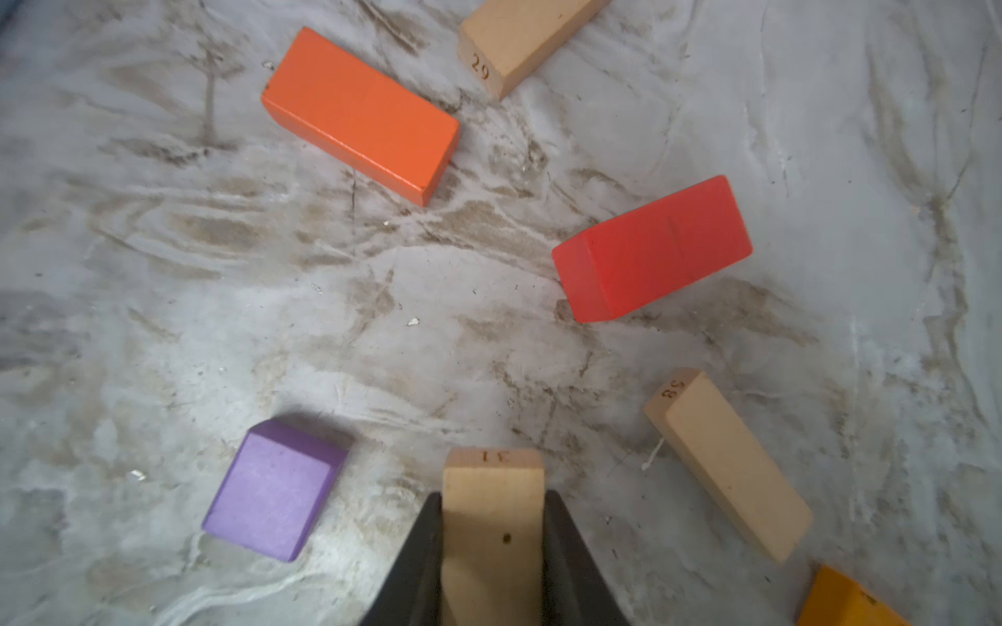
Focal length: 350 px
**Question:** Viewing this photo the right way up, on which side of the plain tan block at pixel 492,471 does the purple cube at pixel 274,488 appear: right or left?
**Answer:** Left

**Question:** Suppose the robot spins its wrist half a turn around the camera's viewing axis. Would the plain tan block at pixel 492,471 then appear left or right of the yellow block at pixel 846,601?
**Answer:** Right

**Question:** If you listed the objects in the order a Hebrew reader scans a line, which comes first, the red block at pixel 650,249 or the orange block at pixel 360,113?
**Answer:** The red block

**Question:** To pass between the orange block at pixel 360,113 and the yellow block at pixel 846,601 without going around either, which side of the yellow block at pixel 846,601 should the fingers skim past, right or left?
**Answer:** Left

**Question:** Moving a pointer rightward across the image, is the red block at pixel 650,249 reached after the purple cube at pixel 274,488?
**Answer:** Yes

